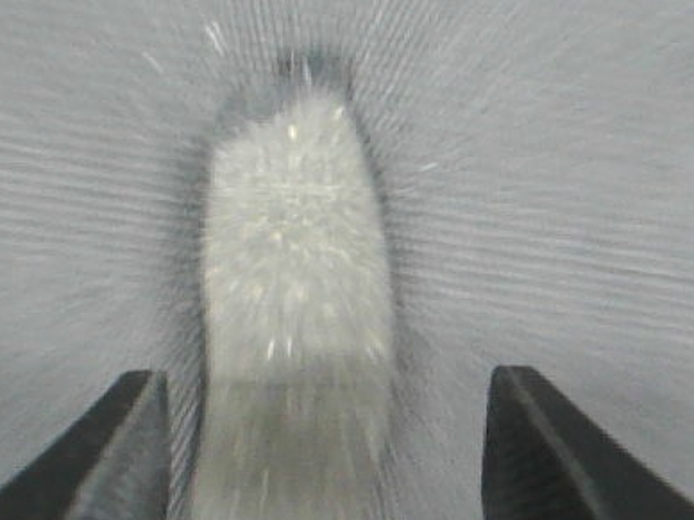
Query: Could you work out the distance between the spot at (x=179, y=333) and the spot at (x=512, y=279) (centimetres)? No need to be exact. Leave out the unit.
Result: 7
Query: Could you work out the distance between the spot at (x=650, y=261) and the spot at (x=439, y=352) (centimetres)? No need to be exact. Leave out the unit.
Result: 5
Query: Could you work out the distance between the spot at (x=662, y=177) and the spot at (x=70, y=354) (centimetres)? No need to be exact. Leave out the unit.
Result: 13
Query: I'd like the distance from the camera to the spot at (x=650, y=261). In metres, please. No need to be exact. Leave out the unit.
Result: 0.20
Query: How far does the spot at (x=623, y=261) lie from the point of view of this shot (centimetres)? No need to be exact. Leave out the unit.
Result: 20
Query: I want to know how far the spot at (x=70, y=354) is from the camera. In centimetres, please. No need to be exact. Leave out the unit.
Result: 19
